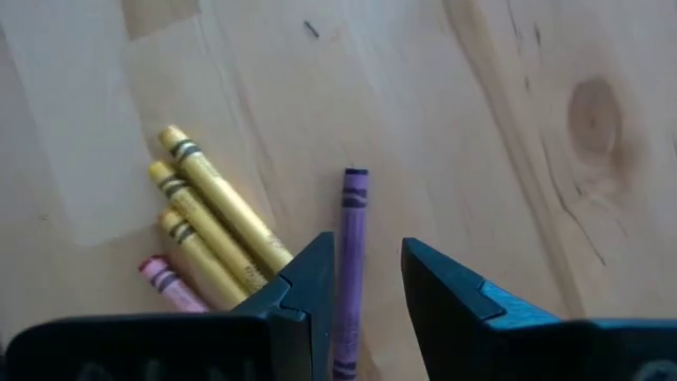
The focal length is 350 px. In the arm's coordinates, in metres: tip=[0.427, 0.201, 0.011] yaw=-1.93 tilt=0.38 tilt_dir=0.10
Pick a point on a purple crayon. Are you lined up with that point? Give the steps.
Purple crayon: at (351, 264)
Going straight down, the gripper lands at: (381, 242)
Error right in the picture ≈ -0.010 m
Error up in the picture ≈ -0.007 m
Picture right, in the arm's axes = (cos(yaw), sin(yaw)) = (cos(-1.93), sin(-1.93)) = (-0.352, -0.936)
Picture up, in the arm's axes = (-sin(yaw), cos(yaw)) = (0.936, -0.352)
Move = error right × picture right + error up × picture up = -0.010 × (-0.352, -0.936) + (-0.007) × (0.936, -0.352) = (-0.003, 0.012) m
Target = tip + move = (0.427, 0.201) + (-0.003, 0.012) = (0.424, 0.213) m
Distance to move = √((-0.003)² + 0.012²) = 0.012 m
Lined up (within 0.02 m)? 0.012 < 0.02, so yes
